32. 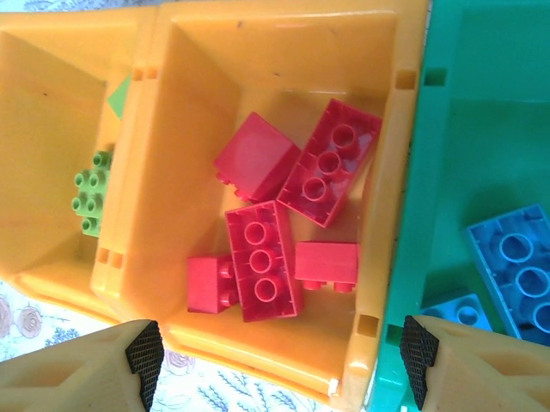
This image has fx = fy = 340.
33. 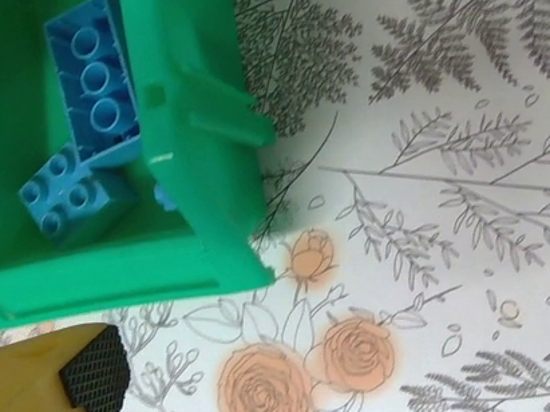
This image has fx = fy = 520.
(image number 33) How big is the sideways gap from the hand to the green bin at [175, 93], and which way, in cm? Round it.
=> 4 left
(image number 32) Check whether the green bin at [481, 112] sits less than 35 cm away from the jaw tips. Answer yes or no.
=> Yes.
